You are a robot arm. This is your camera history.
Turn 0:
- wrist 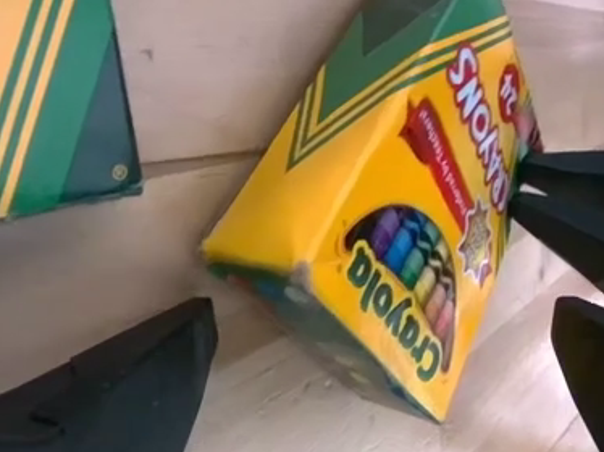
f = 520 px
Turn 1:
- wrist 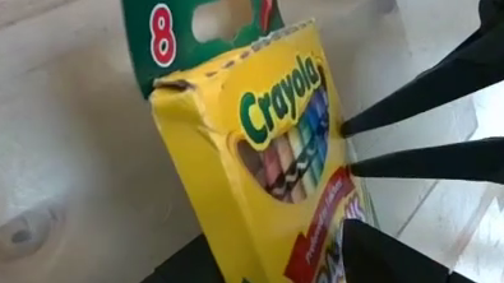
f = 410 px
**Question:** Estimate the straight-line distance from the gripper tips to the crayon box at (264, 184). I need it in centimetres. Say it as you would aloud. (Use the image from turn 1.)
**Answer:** Three centimetres

